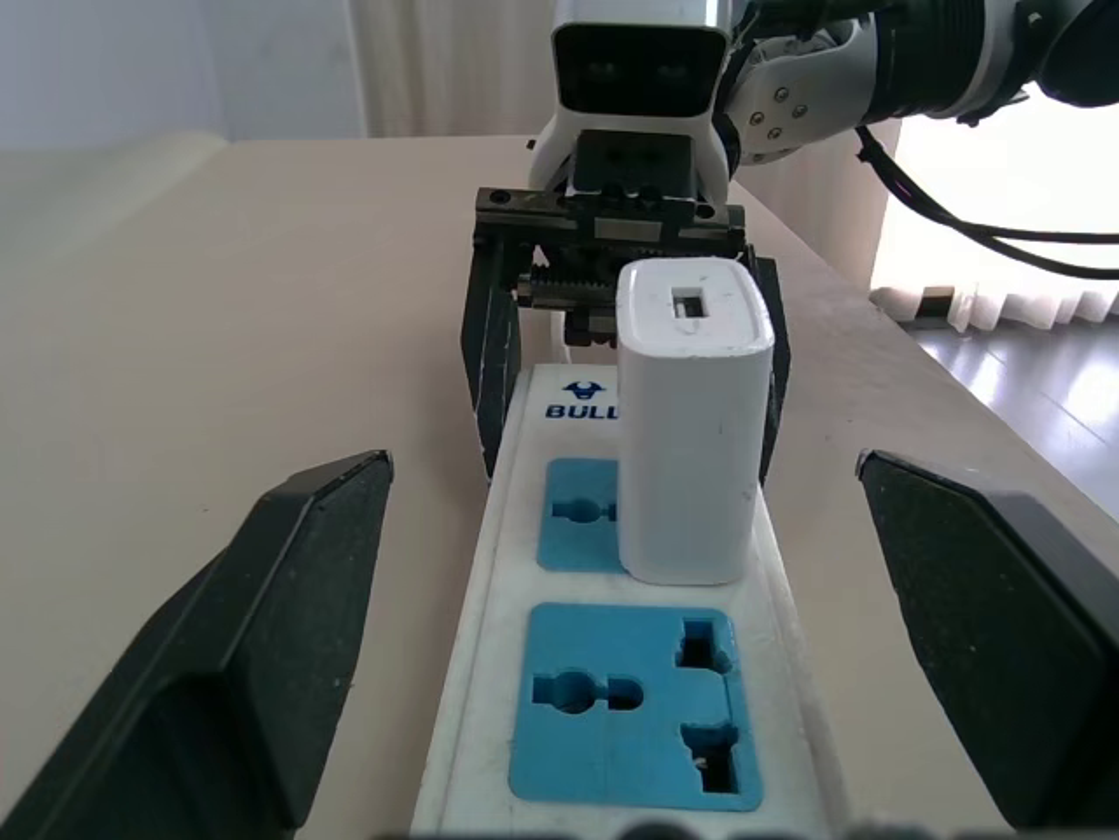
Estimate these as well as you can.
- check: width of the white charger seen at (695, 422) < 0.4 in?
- No.
